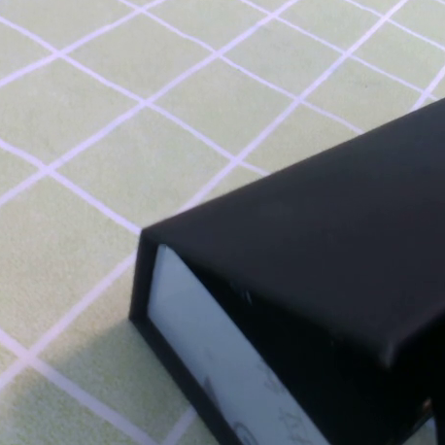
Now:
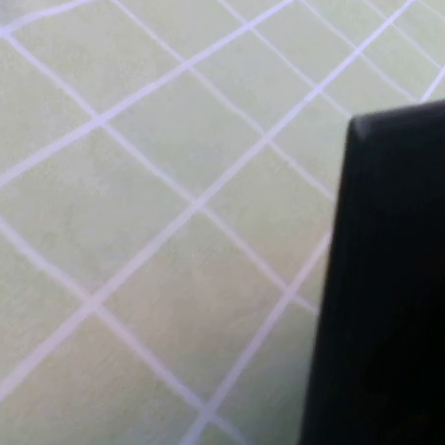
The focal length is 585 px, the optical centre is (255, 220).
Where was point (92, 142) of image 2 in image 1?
[52, 68]
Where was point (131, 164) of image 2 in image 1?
[86, 80]
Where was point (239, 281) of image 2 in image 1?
[184, 152]
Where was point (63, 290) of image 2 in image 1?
[23, 163]
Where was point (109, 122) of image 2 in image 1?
[68, 55]
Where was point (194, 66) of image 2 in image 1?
[148, 11]
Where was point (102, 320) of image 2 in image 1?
[56, 180]
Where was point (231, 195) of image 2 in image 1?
[179, 95]
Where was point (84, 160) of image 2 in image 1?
[44, 80]
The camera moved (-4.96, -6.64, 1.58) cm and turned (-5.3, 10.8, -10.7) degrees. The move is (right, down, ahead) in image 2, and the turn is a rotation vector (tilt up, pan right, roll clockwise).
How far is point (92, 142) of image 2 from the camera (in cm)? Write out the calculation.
Same point in image 1: (52, 68)
Lens distortion: small
Without the rotation = (52, 68) rotated by (5.3, -10.8, 10.7) degrees = (-48, -58)
Disparity in y = -58 - 142 = -200 px
Pixels from centre = -58 - 220 = -278 px
Depth = (focal length × move down - pixels from centre × move ahead) / disparity = (585 × (-6.64) - (-278) × 1.58) / (-200) = (-3884.4 - (-439.24)) / (-200) = -3445.16 / (-200) = 17.2 cm
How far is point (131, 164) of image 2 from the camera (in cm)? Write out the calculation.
Same point in image 1: (86, 80)
Lens distortion: small
Without the rotation = (86, 80) rotated by (5.3, -10.8, 10.7) degrees = (-10, -35)
Disparity in y = -35 - 164 = -199 px
Pixels from centre = -35 - 220 = -255 px
Depth = (focal length × move down - pixels from centre × move ahead) / disparity = (585 × (-6.64) - (-255) × 1.58) / (-199) = (-3884.4 - (-402.9)) / (-199) = -3481.5 / (-199) = 17.5 cm
